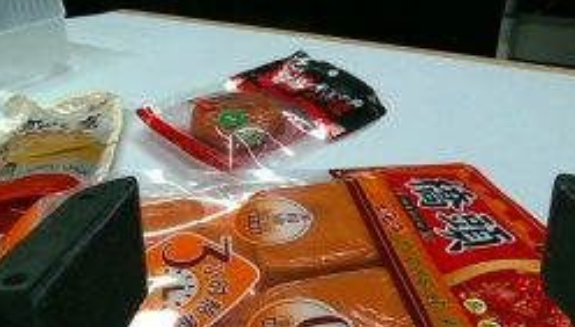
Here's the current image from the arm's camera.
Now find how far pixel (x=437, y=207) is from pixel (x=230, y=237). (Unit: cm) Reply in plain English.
Measured in 3D, the distance from pixel (x=230, y=237) to pixel (x=437, y=207) is 10.5cm.
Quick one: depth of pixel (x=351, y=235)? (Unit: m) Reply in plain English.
In this image, the depth of pixel (x=351, y=235) is roughly 0.219m.
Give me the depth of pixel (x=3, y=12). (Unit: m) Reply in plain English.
The distance between the lens and pixel (x=3, y=12) is 0.533m.
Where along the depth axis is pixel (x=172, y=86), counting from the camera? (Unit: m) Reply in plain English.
The z-distance from the camera to pixel (x=172, y=86) is 0.443m.
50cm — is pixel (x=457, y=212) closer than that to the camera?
yep
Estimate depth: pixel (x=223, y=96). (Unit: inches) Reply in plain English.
From where the picture was taken, pixel (x=223, y=96) is about 14.1in away.
